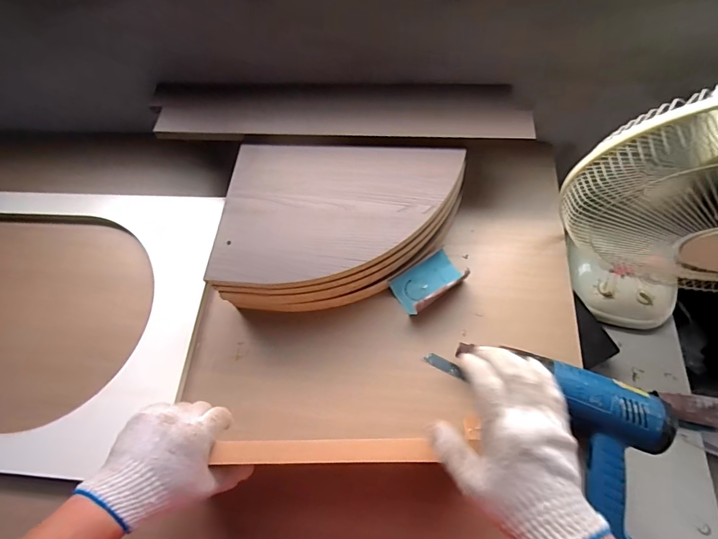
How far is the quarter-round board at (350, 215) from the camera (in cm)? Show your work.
Edges: (228, 189), (450, 194)
True span ≈ 34.2 cm
Span in the image = √((450 - 228)² + (194 - 189)²) = 222 px
Focal length ≈ 400 px
Distance = focal length · true span / span in the image = 400 · 34.2 / 222 = 61.6 cm
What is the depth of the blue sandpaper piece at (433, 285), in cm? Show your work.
Edges: (406, 312), (467, 268)
True span ≈ 12.0 cm
Span in the image = √((467 - 406)² + (312 - 268)²) = 75 px
Distance = focal length · true span / span in the image = 400 · 12.0 / 75 = 64.0 cm
